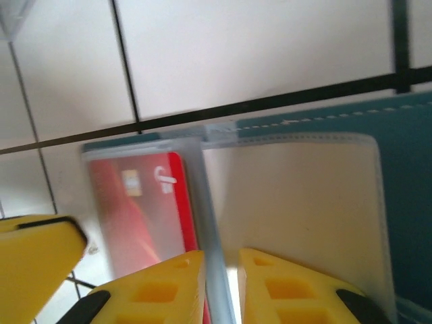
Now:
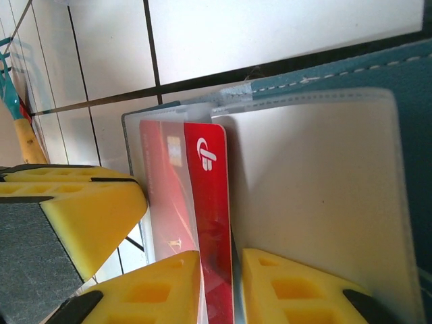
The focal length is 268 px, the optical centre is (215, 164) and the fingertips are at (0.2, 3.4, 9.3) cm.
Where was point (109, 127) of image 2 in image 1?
[68, 169]
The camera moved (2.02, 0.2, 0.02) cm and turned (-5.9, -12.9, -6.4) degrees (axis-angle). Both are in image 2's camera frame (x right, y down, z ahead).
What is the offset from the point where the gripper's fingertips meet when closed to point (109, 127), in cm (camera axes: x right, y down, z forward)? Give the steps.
Match in image 1: (68, 169)
Lens distortion: small
With the camera's turn undone = (68, 169) rotated by (5.9, 12.9, 6.4) degrees = (140, 130)
Shift in x = 140 - 109 = 31 px
Pixels from centre = 140 - 215 = -75 px
Depth = (focal length · move right - pixels from centre · move ahead) / shift = (268 · 2.02 - (-75) · 0.02) / 31 = (541.36 - (-1.5)) / 31 = 542.86 / 31 = 17.5 cm
Right of the camera = (x - centre x) · depth / focal length = (109 - 215) · 17.5 / 268 = -6.9 cm
Down from the camera = (y - centre y) · depth / focal length = (127 - 164) · 17.5 / 268 = -2.4 cm
Offset = (right, down, depth) - fingertips = (-6.9, -2.4, 17.5) - (0.2, 3.4, 9.3) = (-7.1, -5.8, 8.2) cm
Between the fingers? no
